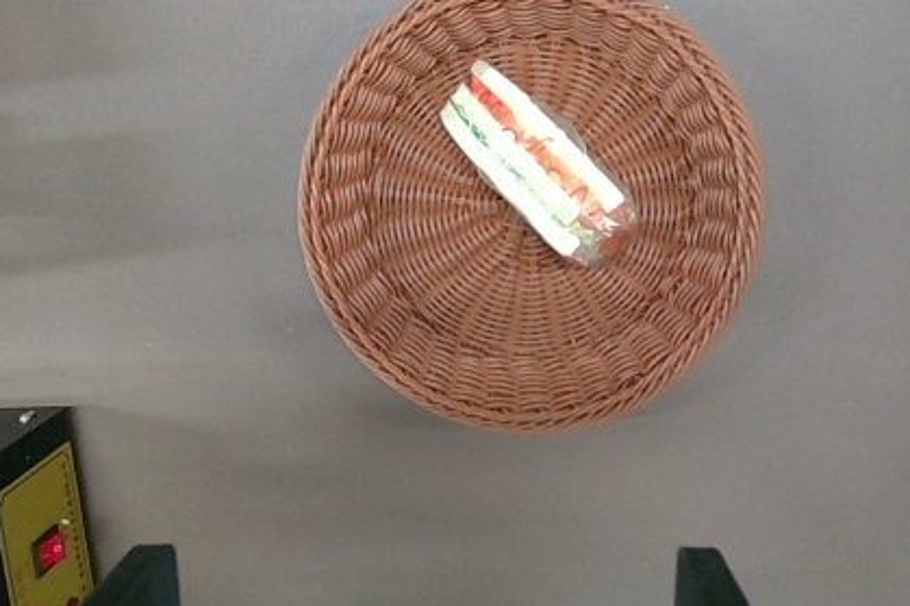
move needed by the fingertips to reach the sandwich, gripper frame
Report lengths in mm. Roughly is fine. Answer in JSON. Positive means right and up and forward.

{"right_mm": 37, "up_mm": 68, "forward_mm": 330}

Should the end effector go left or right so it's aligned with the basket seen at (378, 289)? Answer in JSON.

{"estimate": "left"}

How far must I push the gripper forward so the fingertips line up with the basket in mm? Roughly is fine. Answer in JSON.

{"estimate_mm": 421}

